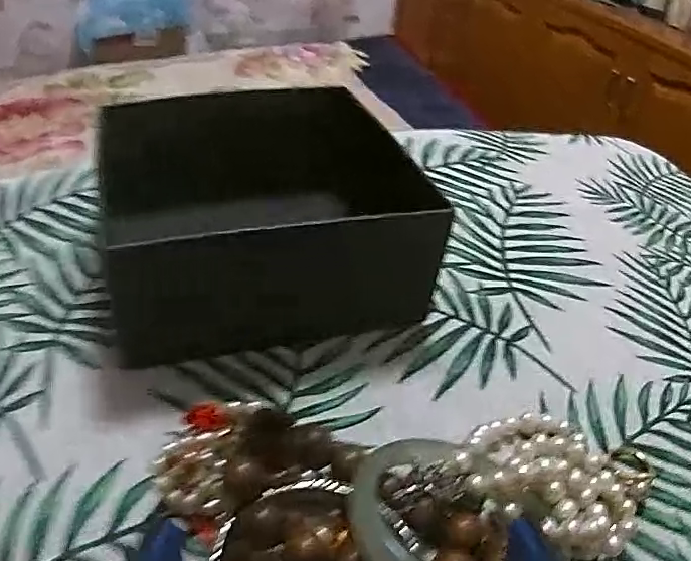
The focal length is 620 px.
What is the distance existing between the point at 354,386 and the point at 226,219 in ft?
0.403

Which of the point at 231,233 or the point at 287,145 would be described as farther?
the point at 287,145

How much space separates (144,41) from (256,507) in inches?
73.03

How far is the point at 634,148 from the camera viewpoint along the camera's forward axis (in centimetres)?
46.8

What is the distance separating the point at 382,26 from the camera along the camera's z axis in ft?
7.423

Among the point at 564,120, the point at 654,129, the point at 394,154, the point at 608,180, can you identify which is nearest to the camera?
the point at 394,154

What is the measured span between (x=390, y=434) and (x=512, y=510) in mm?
53

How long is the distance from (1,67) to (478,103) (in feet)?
5.115

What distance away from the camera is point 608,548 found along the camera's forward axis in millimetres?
171

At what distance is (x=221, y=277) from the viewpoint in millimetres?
208

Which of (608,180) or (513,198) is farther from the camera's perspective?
(608,180)

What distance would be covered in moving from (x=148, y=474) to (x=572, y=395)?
16.5cm

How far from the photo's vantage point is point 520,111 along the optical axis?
174.7 cm

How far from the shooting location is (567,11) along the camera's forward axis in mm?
1502

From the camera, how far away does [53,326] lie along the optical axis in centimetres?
23.6

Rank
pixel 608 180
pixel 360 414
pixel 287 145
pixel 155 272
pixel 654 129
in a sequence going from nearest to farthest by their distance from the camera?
pixel 155 272 → pixel 360 414 → pixel 287 145 → pixel 608 180 → pixel 654 129

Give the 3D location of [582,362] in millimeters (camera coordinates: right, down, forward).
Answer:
(103, 33, 253)

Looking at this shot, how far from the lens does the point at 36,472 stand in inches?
7.12

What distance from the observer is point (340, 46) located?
1.491m

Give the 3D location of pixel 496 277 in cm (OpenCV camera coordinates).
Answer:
(7.3, -0.2, 29.3)

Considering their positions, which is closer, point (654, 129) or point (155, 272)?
point (155, 272)

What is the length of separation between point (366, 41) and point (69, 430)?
1500 millimetres

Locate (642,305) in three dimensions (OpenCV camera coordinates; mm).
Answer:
(152, 9, 293)
